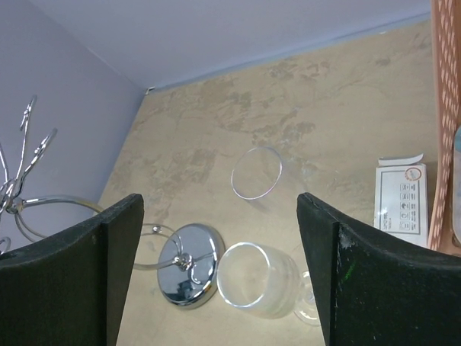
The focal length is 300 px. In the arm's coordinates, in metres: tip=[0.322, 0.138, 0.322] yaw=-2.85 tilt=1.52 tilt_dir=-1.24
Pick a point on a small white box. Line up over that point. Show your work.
Small white box: at (401, 191)
Where the gripper would land: (375, 300)
Error right in the picture ≈ 0.070 m
Error up in the picture ≈ 0.107 m
Picture right, in the arm's axes = (cos(yaw), sin(yaw)) = (cos(-2.85), sin(-2.85)) = (-0.958, -0.287)
Picture up, in the arm's axes = (-sin(yaw), cos(yaw)) = (0.287, -0.958)
Move = error right × picture right + error up × picture up = 0.070 × (-0.958, -0.287) + 0.107 × (0.287, -0.958) = (-0.036, -0.123) m
Target = tip + move = (0.322, 0.138) + (-0.036, -0.123) = (0.286, 0.015) m
Length of the move = √((-0.036)² + (-0.123)²) = 0.128 m
Already lined up (within 0.02 m)? 0.128 ≥ 0.02, so no
